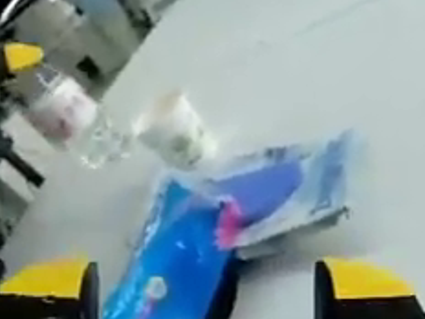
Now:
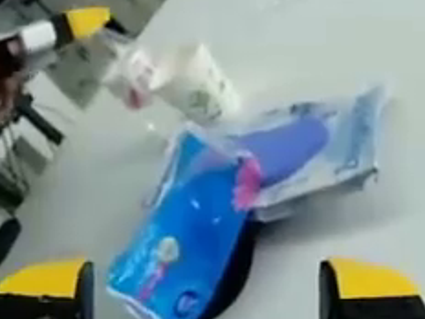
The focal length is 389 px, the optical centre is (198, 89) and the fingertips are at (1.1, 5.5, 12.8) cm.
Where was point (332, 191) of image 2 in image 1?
[308, 229]
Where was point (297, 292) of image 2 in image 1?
[282, 318]
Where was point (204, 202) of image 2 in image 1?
[188, 243]
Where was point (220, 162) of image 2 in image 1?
[203, 205]
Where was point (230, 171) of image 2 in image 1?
[212, 214]
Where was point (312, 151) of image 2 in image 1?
[288, 192]
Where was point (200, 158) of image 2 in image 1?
[183, 202]
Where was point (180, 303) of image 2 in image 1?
out of view
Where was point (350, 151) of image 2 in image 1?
[323, 192]
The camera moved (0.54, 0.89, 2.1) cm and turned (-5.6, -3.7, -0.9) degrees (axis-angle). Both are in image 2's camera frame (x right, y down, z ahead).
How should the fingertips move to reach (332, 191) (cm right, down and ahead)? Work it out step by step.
In image 1: (308, 229)
Lens distortion: too large to triangulate
Depth: about 21.9 cm
Right of the camera: about 8.1 cm
Down from the camera: about 6.2 cm
Offset = (right, down, depth) - fingertips = (8.1, 6.2, 21.9) - (1.1, 5.5, 12.8) = (7.0, 0.7, 9.1) cm
If I closed now, would that point be between the fingertips? no
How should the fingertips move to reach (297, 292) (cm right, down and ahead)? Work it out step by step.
In image 1: (282, 318)
Lens distortion: too large to triangulate
Depth: about 21.4 cm
Right of the camera: about 6.2 cm
Down from the camera: about 12.7 cm
Offset = (right, down, depth) - fingertips = (6.2, 12.7, 21.4) - (1.1, 5.5, 12.8) = (5.1, 7.2, 8.6) cm
If I closed now, would that point be between the fingertips? no
